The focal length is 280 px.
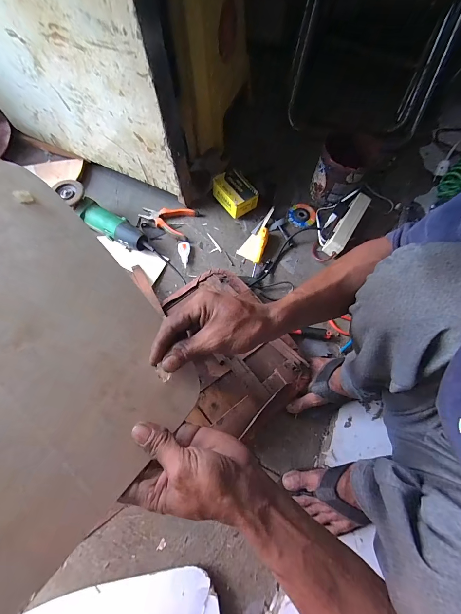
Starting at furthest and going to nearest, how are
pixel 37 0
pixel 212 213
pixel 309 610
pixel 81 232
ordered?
1. pixel 212 213
2. pixel 37 0
3. pixel 81 232
4. pixel 309 610

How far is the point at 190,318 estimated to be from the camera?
298 millimetres

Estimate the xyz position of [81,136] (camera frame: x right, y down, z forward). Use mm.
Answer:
(-384, -441, 712)

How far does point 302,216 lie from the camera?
2.620ft

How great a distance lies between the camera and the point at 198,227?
77.8 centimetres

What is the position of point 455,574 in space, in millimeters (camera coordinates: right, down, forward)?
(141, 168, 178)

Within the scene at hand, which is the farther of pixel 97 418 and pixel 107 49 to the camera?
pixel 107 49

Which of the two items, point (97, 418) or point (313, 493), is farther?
point (313, 493)

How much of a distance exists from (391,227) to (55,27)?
0.898m

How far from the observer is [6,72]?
0.634 m

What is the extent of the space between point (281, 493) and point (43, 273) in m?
0.325

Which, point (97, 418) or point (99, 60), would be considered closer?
point (97, 418)

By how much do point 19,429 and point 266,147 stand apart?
0.979 meters

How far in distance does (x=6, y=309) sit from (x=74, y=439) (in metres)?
0.132

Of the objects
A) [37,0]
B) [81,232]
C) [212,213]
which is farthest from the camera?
[212,213]

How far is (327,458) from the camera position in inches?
22.45

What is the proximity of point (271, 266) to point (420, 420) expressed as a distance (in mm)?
465

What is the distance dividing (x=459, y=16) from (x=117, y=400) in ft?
4.505

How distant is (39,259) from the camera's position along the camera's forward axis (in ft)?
0.970

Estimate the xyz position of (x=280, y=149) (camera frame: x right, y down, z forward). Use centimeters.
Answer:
(16.2, -51.4, 90.1)

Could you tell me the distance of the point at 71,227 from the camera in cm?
33.3

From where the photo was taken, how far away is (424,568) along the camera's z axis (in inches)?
7.62

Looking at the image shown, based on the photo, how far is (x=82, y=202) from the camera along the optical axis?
723 millimetres
